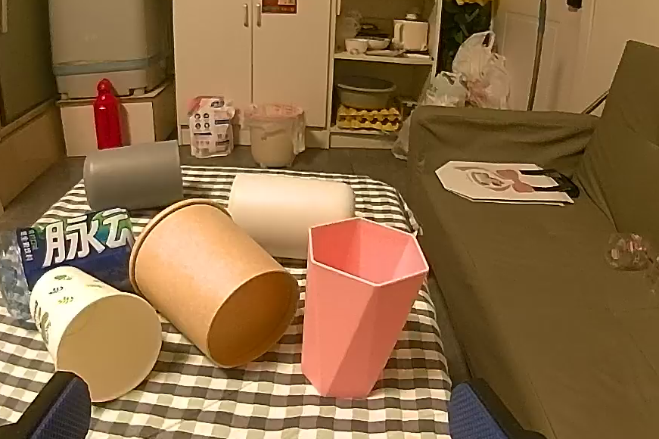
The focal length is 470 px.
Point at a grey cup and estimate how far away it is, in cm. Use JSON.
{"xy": [132, 186], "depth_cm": 46.0}
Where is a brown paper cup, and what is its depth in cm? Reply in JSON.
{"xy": [216, 292], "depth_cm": 26.4}
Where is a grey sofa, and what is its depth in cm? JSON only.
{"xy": [536, 294], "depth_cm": 69.3}
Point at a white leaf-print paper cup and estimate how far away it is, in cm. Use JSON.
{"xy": [98, 337], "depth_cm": 25.3}
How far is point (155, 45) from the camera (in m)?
1.930
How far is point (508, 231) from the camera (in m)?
0.869
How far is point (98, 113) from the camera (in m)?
1.874
